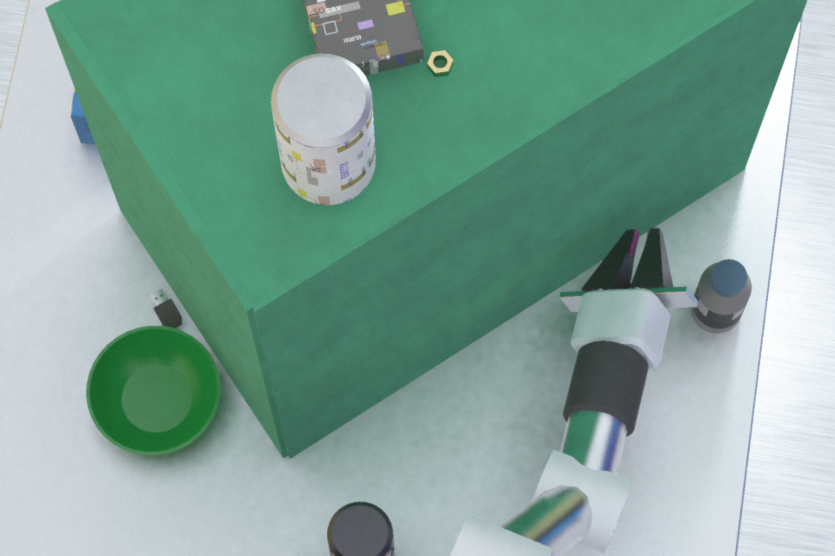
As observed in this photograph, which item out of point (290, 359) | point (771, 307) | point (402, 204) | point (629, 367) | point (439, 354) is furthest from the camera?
point (771, 307)

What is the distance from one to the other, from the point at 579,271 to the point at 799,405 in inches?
36.92

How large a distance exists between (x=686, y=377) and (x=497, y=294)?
0.203 m

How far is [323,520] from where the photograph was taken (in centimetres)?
204.8

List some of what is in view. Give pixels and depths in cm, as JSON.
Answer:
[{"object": "plug", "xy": [166, 310], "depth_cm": 209.7}, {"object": "can", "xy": [324, 129], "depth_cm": 155.1}]

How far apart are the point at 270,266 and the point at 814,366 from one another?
146.1 centimetres

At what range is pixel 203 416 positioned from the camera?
2056mm

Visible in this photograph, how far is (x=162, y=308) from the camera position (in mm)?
2098

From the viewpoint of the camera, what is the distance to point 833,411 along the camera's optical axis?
296.2cm

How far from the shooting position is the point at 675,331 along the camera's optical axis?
6.882ft

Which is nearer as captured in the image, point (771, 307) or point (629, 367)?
point (629, 367)

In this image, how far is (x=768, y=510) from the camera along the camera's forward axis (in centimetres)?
292.4

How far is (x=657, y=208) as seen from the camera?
2.073m

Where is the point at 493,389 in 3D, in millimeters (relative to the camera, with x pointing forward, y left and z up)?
(2082, -66, -97)

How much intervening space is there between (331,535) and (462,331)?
23.2 centimetres

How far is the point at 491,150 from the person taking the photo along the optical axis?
167.6cm

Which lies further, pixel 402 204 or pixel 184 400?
pixel 184 400

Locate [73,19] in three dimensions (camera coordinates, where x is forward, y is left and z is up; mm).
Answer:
(1708, 246, 185)
